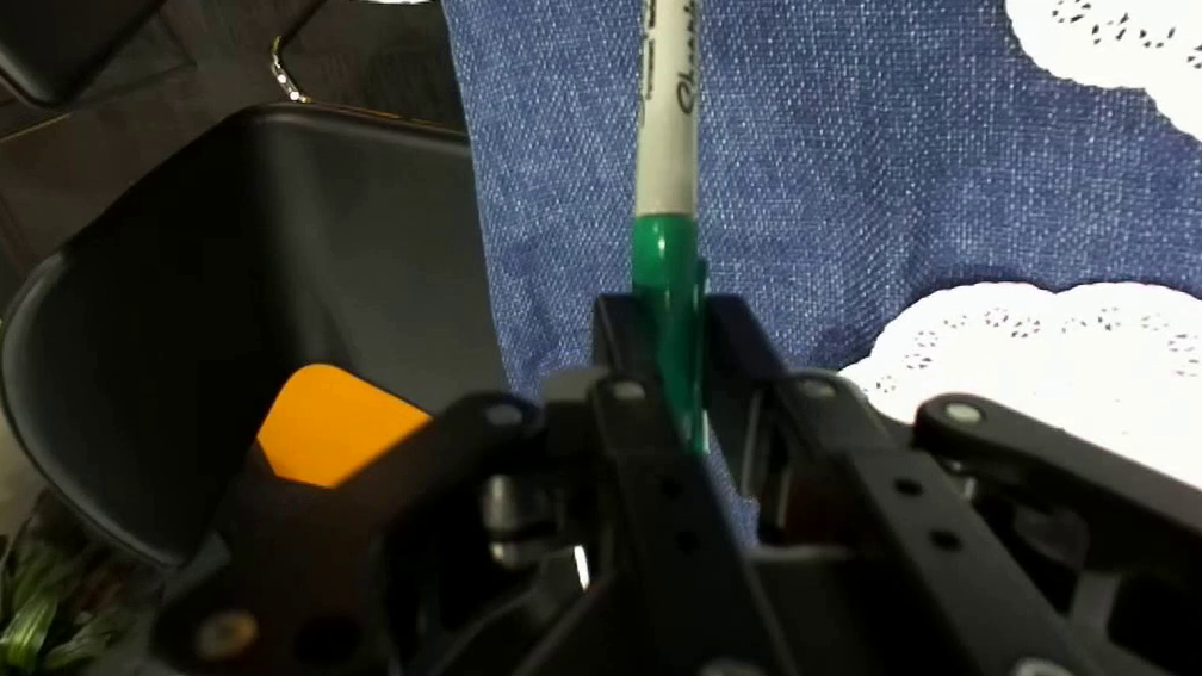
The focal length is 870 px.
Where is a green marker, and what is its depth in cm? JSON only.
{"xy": [663, 245], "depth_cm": 16.5}
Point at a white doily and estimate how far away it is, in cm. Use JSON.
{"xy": [1119, 360], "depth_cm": 42.0}
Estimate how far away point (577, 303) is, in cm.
54.0
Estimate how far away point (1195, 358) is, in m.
0.404
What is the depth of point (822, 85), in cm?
40.3
